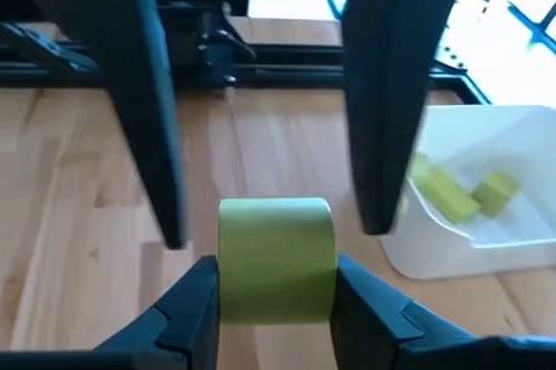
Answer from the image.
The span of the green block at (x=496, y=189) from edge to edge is 3.2 centimeters.
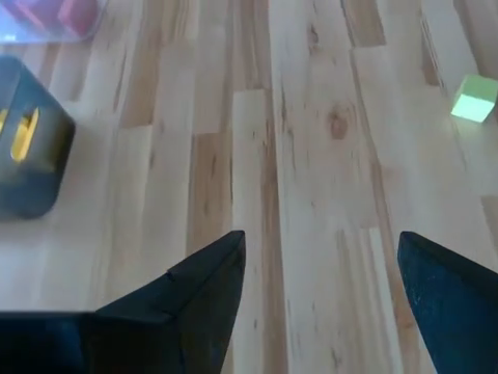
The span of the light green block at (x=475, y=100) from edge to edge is 3.3 centimeters.
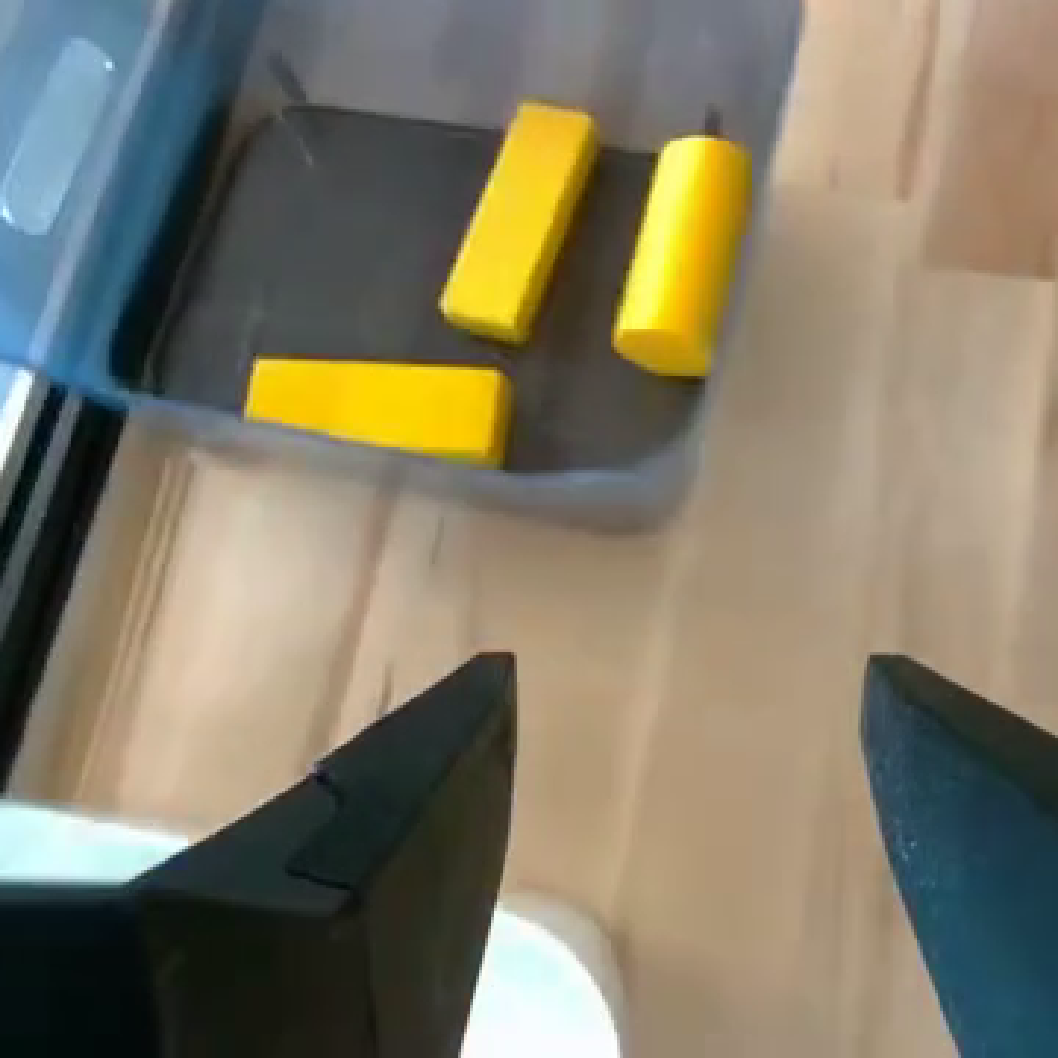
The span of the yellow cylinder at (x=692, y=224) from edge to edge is 2.7 centimeters.
